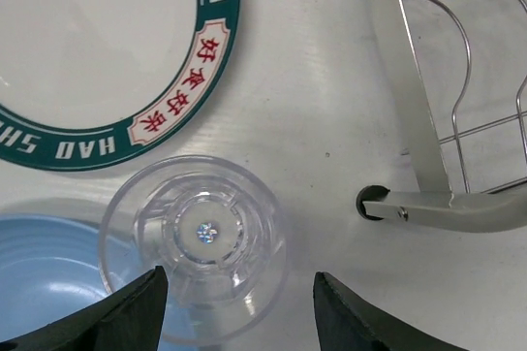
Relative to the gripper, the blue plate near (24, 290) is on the left.
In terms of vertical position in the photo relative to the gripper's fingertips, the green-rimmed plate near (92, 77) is further up.
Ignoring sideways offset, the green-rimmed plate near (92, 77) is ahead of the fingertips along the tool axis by 13.9 centimetres.
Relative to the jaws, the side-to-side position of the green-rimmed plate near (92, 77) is 9.6 centimetres to the left.
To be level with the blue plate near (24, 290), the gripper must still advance 4.3 centimetres.
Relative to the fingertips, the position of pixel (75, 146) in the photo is higher.
